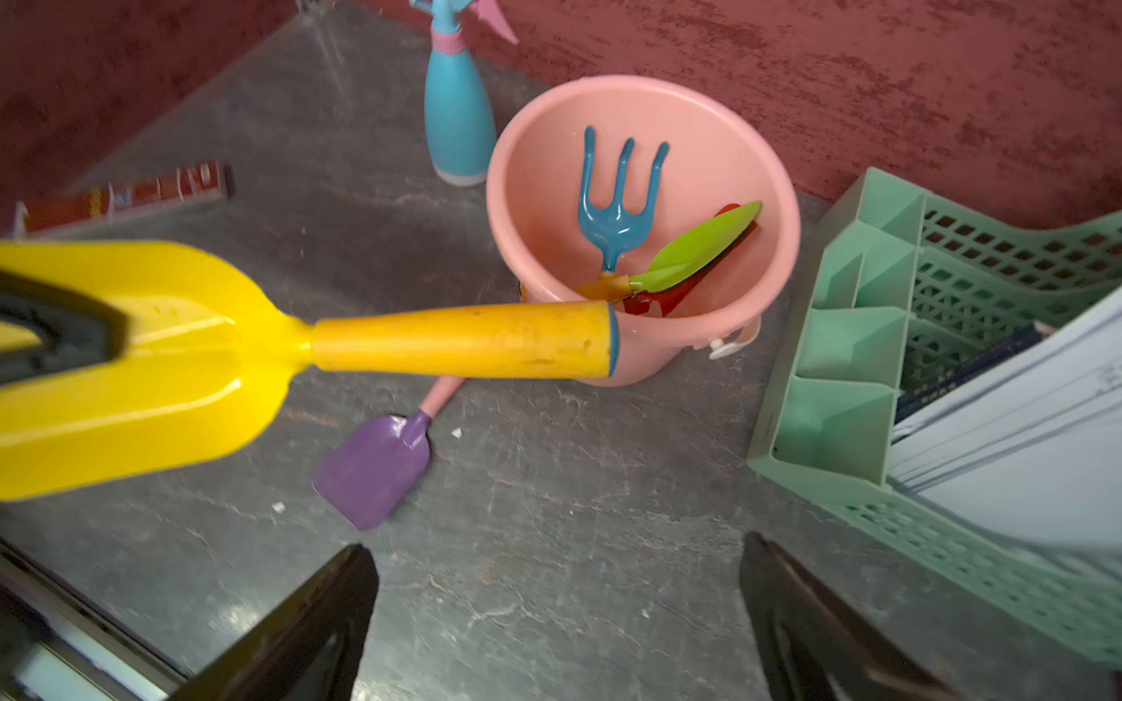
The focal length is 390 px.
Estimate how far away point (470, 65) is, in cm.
39.8
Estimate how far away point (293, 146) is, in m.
0.501
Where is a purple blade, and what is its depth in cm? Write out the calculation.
Position in the image: (368, 475)
Opposite edges: (352, 434), (410, 488)
Apparent size = sqrt((410 - 352)**2 + (488 - 434)**2) = 79 px
True size ~ 7.0 cm
Distance from the camera = focal length * true size / apparent size = 390 * 7.0 / 79 = 34.6 cm
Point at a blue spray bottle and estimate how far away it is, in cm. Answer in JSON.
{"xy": [461, 135], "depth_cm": 43.7}
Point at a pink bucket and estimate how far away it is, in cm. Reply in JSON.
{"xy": [722, 166], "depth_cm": 31.9}
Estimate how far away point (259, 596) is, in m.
0.315
